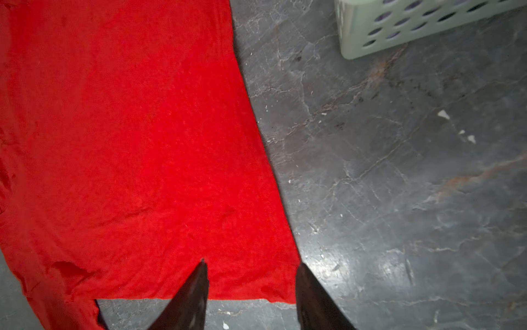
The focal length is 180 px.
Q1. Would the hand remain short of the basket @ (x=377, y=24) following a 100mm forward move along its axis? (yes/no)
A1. No.

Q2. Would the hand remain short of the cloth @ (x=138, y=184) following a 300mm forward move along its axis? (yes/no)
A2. No.

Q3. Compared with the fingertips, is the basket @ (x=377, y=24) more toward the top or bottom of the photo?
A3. Top.

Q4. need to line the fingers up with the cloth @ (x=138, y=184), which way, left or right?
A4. left

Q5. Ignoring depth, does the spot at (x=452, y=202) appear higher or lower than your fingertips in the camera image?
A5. Higher.

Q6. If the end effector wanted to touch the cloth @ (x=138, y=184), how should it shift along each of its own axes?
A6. Left by 155mm, then down by 49mm, then forward by 155mm.

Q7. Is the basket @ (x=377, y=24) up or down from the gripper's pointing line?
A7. Up.

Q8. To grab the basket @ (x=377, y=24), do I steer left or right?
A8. right

